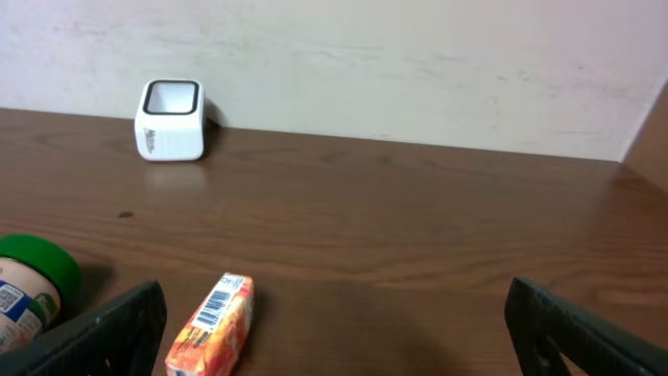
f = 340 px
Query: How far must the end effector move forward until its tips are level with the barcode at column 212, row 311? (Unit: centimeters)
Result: 8.9cm
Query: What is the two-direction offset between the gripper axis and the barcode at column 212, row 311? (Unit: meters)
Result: 0.075m left, 0.089m down
